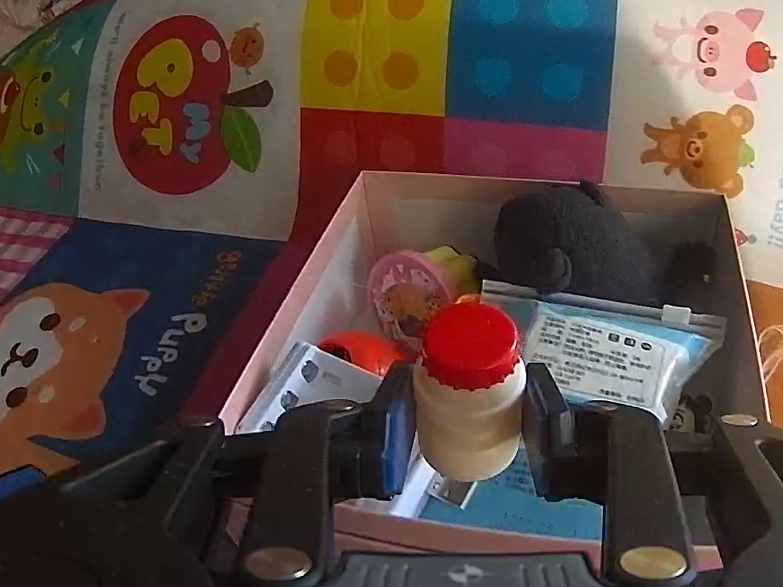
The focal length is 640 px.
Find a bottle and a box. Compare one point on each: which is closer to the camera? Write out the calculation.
Bottle: pixel (468, 374), depth ≈ 11.2 cm
Box: pixel (388, 213), depth ≈ 34.7 cm
Comparison: 11.2 < 34.7
Closer to the camera: bottle
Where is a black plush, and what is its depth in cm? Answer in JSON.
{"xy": [559, 236], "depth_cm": 27.0}
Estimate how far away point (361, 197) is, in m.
0.337
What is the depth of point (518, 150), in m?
0.384
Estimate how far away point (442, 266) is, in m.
0.300
